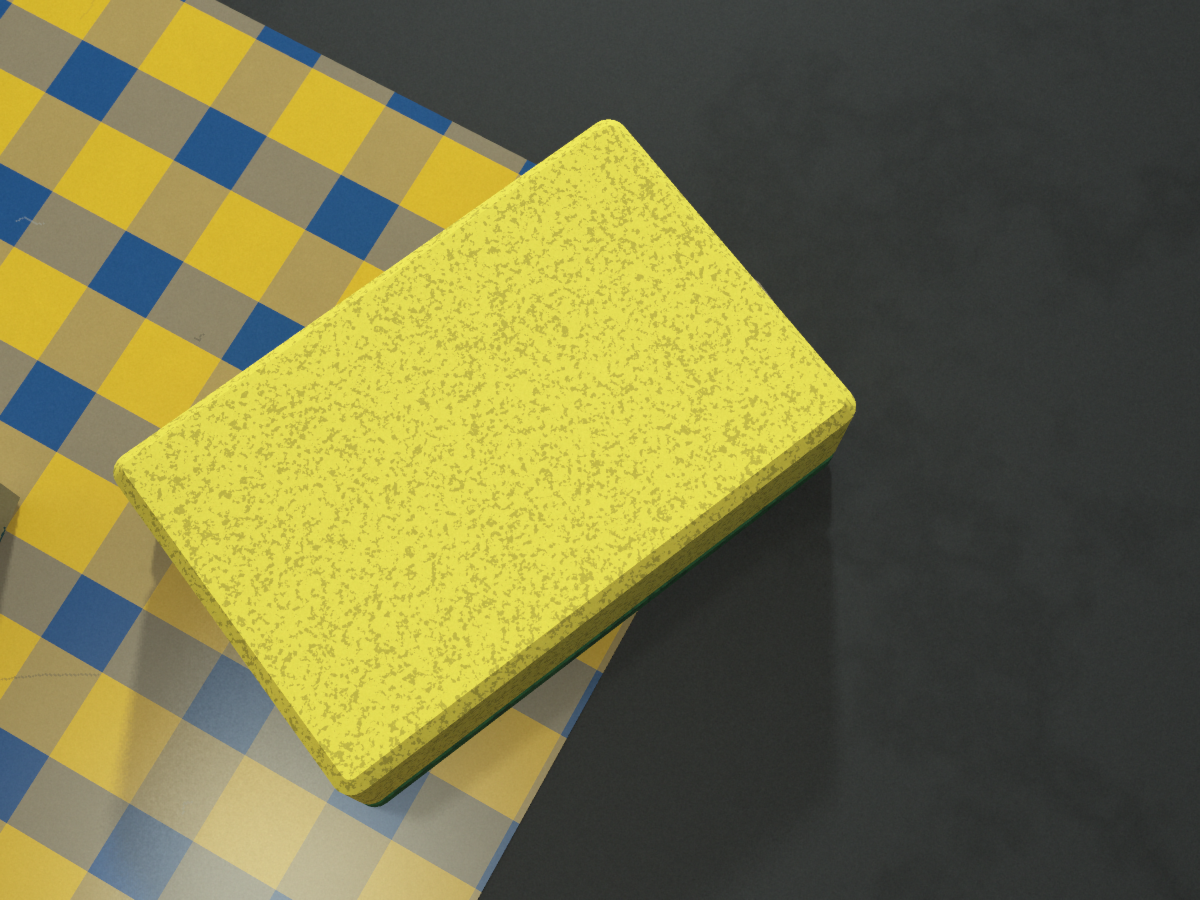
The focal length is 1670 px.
The z-distance from the camera to the sponge at (486, 460) is 25.2 cm.
A straight line from pixel (359, 319) to the sponge at (486, 460) would be 3.0 cm long.
From the lens, pixel (464, 597) is about 24.6 cm away.
